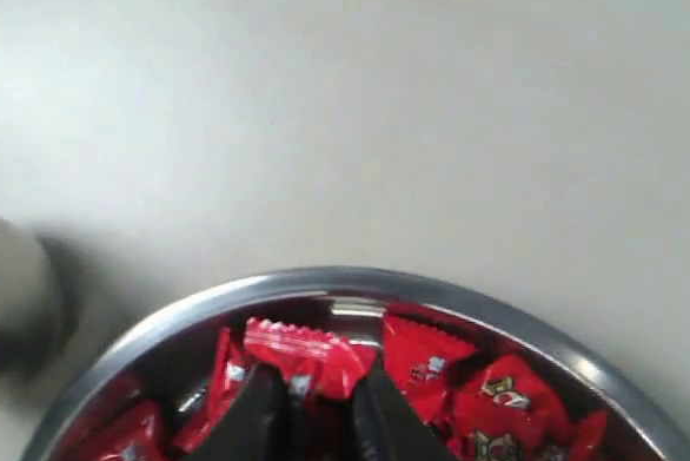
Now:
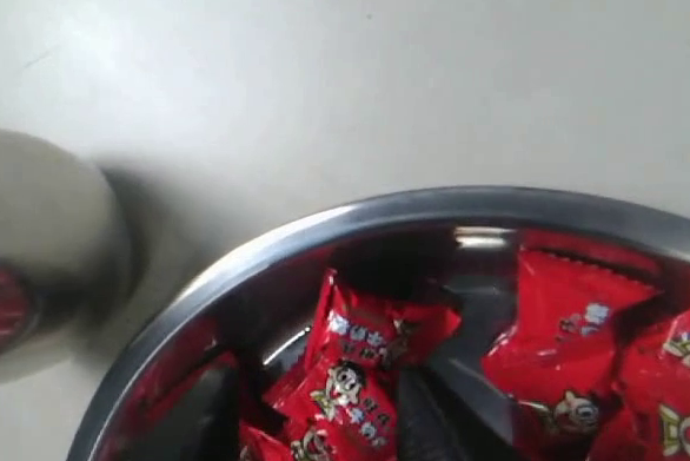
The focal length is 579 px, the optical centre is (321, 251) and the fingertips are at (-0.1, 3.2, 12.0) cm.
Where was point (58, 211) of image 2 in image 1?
out of view
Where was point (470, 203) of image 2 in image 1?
[343, 279]
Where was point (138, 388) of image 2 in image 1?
[71, 431]
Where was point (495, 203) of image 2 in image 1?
[361, 280]
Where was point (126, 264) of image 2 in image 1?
[58, 322]
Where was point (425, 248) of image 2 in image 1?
[308, 313]
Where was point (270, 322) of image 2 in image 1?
[186, 374]
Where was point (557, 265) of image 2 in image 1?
[409, 327]
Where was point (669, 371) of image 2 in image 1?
[484, 407]
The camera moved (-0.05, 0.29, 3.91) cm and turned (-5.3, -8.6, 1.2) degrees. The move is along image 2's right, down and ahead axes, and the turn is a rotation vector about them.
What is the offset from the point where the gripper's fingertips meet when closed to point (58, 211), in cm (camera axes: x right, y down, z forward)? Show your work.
In image 1: out of view, so can't triangulate
Depth by eye ≈ 15.3 cm
Right of the camera = (x - centre x) × depth / focal length = (58 - 321) × 15.3 / 579 = -6.9 cm
Down from the camera = (y - centre y) × depth / focal length = (211 - 251) × 15.3 / 579 = -1.1 cm
From the fingertips = (right, down, depth) - fingertips = (-6.9, -1.1, 15.3) - (-0.1, 3.2, 12.0) = (-6.8, -4.3, 3.3) cm
Is that point where the fingertips would close? no
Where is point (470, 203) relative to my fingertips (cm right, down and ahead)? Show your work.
In image 1: (343, 279)
Lens distortion: small
Corrected for the turn = (343, 279) rotated by (5.3, 8.6, -1.2) degrees = (431, 224)
Disparity in x = 431 - 470 = -39 px
Pixels from centre = 431 - 321 = 110 px
Depth = (focal length × move right - pixels from centre × move ahead) / disparity = (579 × (-0.05) - 110 × 3.91) / (-39) = (-28.95 - 430.1) / (-39) = -459.05 / (-39) = 11.8 cm
Right of the camera = (x - centre x) × depth / focal length = (470 - 321) × 11.8 / 579 = 3.0 cm
Down from the camera = (y - centre y) × depth / focal length = (203 - 251) × 11.8 / 579 = -1.0 cm
From the fingertips = (right, down, depth) - fingertips = (3.0, -1.0, 11.8) - (-0.1, 3.2, 12.0) = (3.1, -4.2, -0.2) cm
Is that point where the fingertips would close? no
